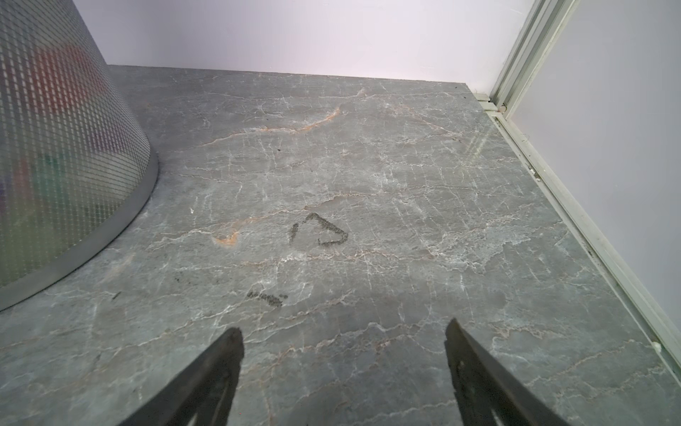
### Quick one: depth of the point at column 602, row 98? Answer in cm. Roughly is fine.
Its depth is about 27 cm.

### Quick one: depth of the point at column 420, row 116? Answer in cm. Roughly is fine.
Its depth is about 33 cm.

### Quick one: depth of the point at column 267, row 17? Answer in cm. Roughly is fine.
Its depth is about 35 cm.

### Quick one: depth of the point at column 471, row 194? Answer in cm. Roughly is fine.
Its depth is about 24 cm.

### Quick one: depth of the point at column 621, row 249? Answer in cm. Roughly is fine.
Its depth is about 25 cm.

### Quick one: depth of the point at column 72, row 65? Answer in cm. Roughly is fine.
Its depth is about 15 cm.

